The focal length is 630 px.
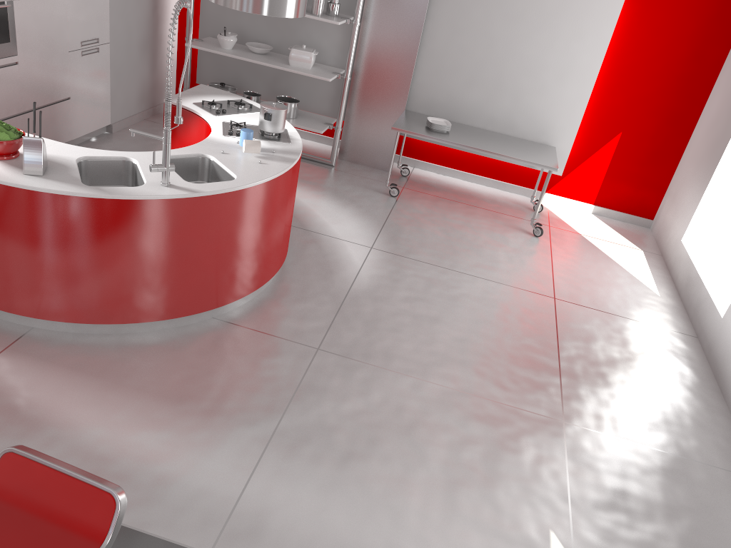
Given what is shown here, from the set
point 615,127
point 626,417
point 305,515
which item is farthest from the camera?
point 615,127

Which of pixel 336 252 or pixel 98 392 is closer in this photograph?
pixel 98 392

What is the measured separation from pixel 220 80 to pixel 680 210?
4.83 meters

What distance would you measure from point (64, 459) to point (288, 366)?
1.26 meters

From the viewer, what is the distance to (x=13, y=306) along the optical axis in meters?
3.42

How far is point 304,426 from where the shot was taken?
325cm

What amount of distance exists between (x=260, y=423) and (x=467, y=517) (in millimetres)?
1103

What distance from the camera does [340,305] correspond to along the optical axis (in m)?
4.31

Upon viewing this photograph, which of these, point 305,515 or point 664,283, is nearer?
point 305,515

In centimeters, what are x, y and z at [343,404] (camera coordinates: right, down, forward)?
(-12, 71, 345)

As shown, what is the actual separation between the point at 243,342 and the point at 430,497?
144cm

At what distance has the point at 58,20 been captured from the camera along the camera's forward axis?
507 centimetres

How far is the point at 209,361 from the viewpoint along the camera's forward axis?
3549 mm

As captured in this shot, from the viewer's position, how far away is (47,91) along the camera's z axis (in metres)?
5.17

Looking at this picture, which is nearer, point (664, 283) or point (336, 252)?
point (336, 252)

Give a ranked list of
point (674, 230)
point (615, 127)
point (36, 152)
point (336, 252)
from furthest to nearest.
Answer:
point (615, 127)
point (674, 230)
point (336, 252)
point (36, 152)

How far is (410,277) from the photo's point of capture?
15.9 feet

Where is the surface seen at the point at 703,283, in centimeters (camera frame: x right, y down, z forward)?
(268, 8, 501)

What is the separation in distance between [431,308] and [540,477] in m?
1.54

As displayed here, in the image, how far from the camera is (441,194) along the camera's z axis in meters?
6.47

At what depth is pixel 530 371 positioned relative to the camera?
13.3 feet

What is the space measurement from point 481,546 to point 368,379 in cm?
116

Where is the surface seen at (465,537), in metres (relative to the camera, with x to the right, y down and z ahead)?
(0.45, 1.18, 2.83)
